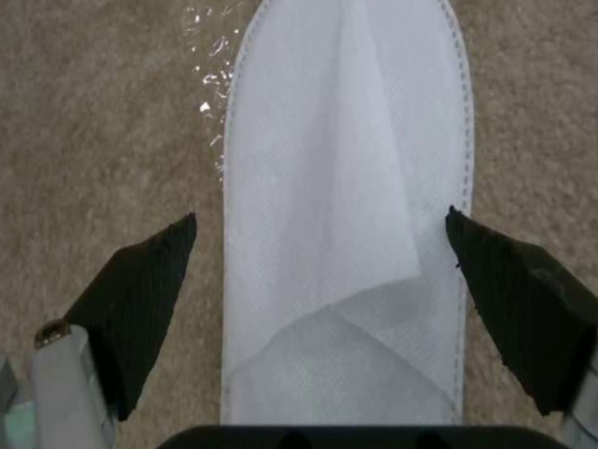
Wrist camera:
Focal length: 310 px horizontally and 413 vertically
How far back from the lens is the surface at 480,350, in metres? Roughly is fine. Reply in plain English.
The z-distance from the camera to the surface at 480,350 is 0.12 metres.
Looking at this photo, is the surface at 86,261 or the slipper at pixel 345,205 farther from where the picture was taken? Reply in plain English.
As for the surface at 86,261 and the slipper at pixel 345,205, the farther away is the surface at 86,261.
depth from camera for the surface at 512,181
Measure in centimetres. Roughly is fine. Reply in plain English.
From the viewpoint of this photo, the surface at 512,181 is 13 centimetres away.
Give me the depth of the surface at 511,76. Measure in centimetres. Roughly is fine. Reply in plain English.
The camera is separated from the surface at 511,76 by 14 centimetres.
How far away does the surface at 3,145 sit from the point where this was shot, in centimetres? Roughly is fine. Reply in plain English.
The distance between the lens and the surface at 3,145 is 20 centimetres.
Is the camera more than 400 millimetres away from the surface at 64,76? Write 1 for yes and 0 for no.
0
